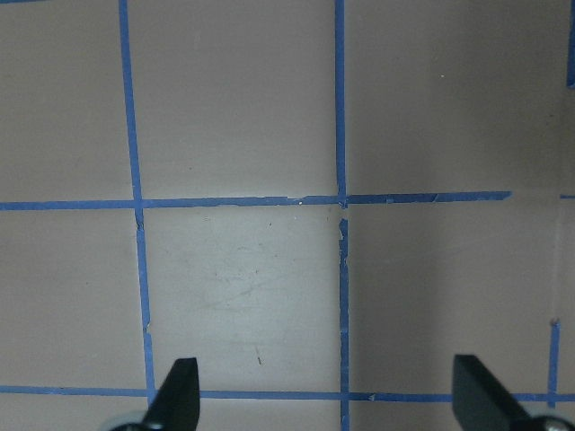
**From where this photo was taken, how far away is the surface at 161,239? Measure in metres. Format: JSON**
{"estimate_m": 0.493}

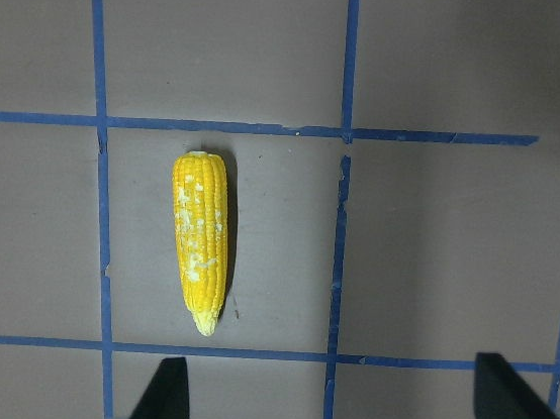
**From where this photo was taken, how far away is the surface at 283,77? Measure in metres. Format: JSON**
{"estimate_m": 0.443}

